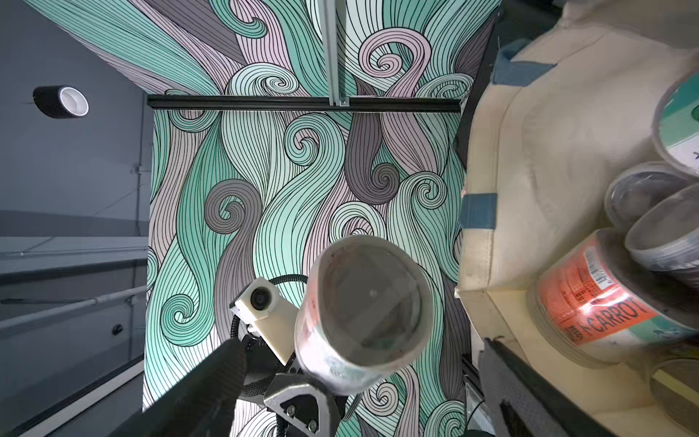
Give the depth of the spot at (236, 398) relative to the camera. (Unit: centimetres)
about 9.6 centimetres
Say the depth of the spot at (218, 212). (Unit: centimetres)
about 76.6 centimetres
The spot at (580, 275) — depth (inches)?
about 8.1 inches
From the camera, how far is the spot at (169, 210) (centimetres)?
about 76.0 centimetres
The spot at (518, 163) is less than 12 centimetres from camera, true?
no
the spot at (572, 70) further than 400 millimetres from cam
no
